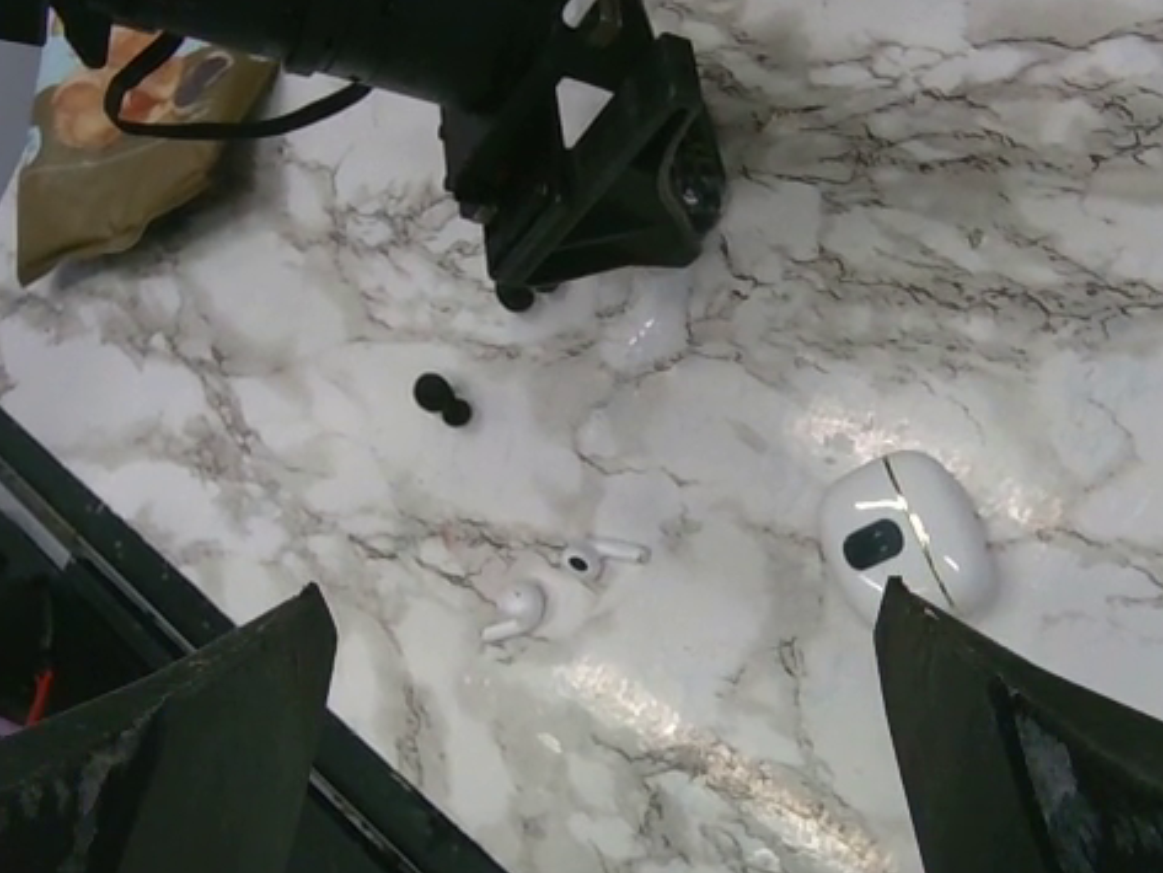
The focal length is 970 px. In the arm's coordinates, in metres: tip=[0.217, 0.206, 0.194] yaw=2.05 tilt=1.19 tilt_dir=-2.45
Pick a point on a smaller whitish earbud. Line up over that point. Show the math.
Smaller whitish earbud: pixel (522, 603)
Spot straight below the gripper: (894, 680)
Gap right in the image ≈ -0.134 m
Gap up in the image ≈ 0.033 m
Image right, in the arm's axes = (cos(yaw), sin(yaw)) = (cos(2.05), sin(2.05)) = (-0.461, 0.887)
Image up, in the arm's axes = (-sin(yaw), cos(yaw)) = (-0.887, -0.461)
Move = gap right · image right + gap up · image up = -0.134 · (-0.461, 0.887) + 0.033 · (-0.887, -0.461) = (0.033, -0.134) m
New position = tip + move = (0.217, 0.206) + (0.033, -0.134) = (0.250, 0.072) m
Length of the move = √(0.033² + (-0.134)²) = 0.138 m
Lined up already (within 0.02 m)? 0.138 ≥ 0.02, so no
